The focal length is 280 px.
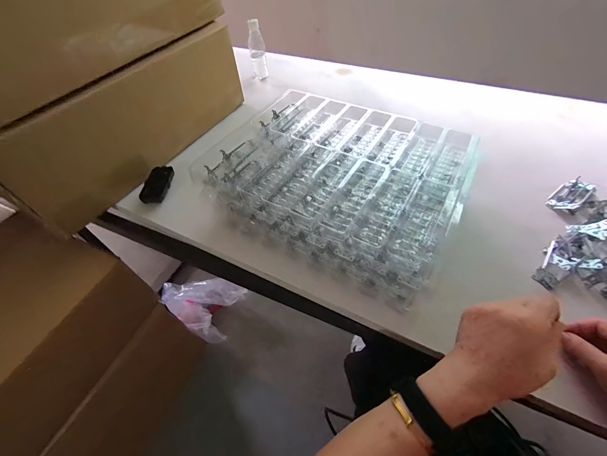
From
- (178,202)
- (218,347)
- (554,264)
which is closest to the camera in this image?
(554,264)

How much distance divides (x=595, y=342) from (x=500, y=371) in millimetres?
225

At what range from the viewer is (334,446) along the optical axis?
0.952 ft

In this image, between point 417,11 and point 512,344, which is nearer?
point 512,344

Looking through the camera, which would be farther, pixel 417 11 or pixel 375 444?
pixel 417 11

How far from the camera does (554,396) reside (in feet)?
1.175

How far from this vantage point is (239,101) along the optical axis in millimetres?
860

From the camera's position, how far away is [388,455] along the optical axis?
0.888ft

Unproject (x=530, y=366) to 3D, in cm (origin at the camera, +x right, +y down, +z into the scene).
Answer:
(21.4, 13.0, 26.0)

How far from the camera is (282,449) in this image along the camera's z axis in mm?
997

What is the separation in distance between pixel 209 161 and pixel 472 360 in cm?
50.9

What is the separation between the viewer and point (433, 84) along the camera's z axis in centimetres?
90.0

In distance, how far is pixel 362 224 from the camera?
1.460ft

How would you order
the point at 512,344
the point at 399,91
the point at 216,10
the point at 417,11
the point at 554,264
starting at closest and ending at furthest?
the point at 512,344
the point at 554,264
the point at 216,10
the point at 399,91
the point at 417,11

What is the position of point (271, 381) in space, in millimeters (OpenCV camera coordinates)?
(-132, 623, 1122)

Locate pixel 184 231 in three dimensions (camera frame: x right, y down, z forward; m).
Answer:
(-0.244, 0.008, 0.560)

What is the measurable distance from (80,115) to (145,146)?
13.9 cm

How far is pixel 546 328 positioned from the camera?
0.264m

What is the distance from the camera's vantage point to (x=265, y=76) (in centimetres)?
97.4

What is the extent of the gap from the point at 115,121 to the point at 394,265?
27.83 inches

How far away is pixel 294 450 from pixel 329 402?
0.207 m

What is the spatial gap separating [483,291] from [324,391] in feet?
2.902

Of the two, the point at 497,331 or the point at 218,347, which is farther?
the point at 218,347
